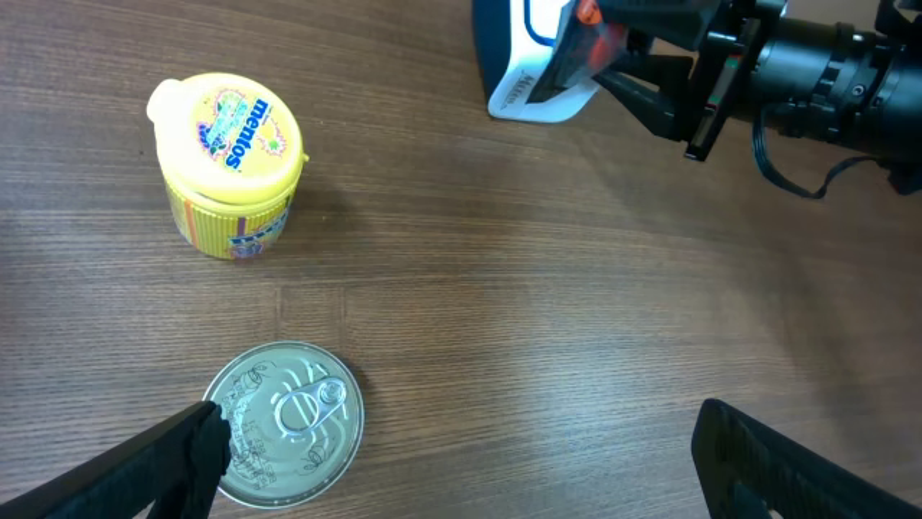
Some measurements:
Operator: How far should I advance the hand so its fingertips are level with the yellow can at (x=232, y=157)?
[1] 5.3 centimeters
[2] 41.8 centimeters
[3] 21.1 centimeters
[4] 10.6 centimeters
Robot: 4
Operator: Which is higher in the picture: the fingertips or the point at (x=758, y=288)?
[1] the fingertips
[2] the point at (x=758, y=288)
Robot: 2
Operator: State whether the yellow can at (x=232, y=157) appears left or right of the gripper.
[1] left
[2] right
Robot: 1
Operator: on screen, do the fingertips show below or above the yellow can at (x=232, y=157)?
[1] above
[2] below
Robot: 2
